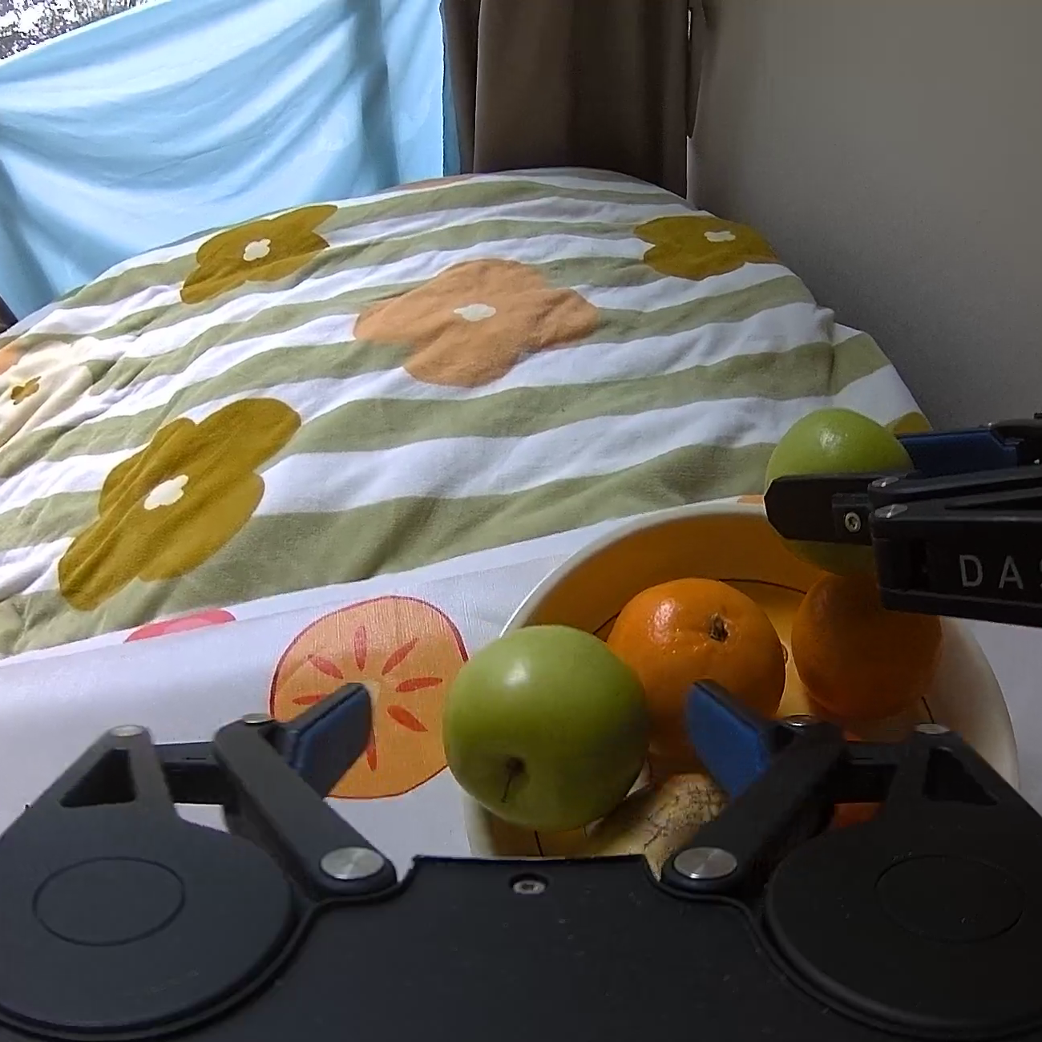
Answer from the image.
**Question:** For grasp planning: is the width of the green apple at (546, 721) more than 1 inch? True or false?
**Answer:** true

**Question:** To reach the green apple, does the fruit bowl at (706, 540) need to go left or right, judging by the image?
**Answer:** left

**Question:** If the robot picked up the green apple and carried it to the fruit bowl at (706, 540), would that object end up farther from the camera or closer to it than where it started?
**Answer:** farther

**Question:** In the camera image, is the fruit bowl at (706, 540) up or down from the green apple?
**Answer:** up

